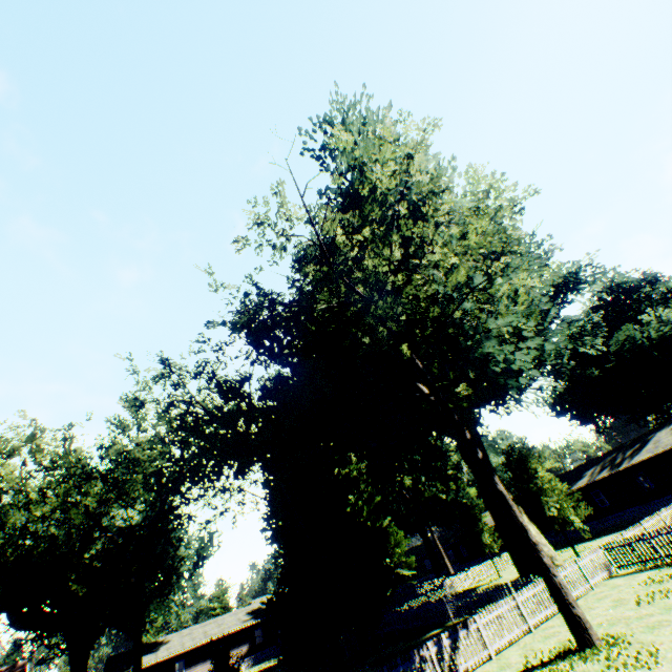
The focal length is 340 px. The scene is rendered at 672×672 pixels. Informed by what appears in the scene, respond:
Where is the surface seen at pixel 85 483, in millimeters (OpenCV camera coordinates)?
(-20682, 12184, 27750)

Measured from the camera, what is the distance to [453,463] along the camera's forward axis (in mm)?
59906

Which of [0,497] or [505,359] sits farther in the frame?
[0,497]

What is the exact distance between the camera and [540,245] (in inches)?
1452

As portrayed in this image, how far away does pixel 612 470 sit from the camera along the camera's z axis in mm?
35031

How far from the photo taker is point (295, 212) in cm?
1376

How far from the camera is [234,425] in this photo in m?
18.2

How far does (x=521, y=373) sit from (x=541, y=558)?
14.9m

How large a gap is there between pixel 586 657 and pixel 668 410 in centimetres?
4557

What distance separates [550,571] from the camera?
11328 mm

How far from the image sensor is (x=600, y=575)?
16.9 m

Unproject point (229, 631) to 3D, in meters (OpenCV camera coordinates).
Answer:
(-14.32, 39.72, 45.16)

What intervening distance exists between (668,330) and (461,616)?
1681 inches

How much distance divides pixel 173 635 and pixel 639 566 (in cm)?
5681

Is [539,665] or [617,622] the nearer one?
[539,665]

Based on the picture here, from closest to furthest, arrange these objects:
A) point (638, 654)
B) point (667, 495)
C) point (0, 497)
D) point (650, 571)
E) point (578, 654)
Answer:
1. point (638, 654)
2. point (578, 654)
3. point (650, 571)
4. point (667, 495)
5. point (0, 497)

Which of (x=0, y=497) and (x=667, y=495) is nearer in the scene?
(x=667, y=495)

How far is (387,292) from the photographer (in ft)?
66.2

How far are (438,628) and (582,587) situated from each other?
10412 mm

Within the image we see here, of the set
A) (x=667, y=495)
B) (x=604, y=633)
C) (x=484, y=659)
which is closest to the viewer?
(x=604, y=633)

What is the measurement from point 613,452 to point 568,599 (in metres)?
37.9

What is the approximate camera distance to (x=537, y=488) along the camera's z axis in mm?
21922

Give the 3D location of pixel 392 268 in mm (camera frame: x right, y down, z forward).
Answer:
(2550, -3074, 15250)
